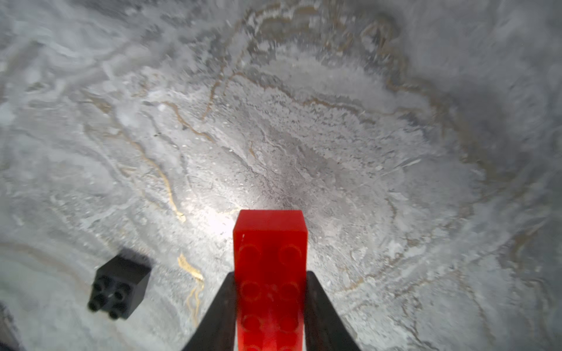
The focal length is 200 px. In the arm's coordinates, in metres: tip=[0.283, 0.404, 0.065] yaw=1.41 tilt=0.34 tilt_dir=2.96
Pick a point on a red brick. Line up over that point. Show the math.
Red brick: at (269, 239)
Where the gripper would land: (273, 283)
Error right in the picture ≈ -0.002 m
Error up in the picture ≈ 0.026 m
Picture right, in the arm's axes = (cos(yaw), sin(yaw)) = (cos(1.41), sin(1.41)) = (0.160, 0.987)
Picture up, in the arm's axes = (-sin(yaw), cos(yaw)) = (-0.987, 0.160)
Move = error right × picture right + error up × picture up = -0.002 × (0.160, 0.987) + 0.026 × (-0.987, 0.160) = (-0.026, 0.002) m
Goal = tip + move = (0.283, 0.404) + (-0.026, 0.002) = (0.257, 0.406) m
Distance to move = √((-0.026)² + 0.002²) = 0.026 m
Lined up to begin with (within 0.02 m)? 0.026 ≥ 0.02, so no
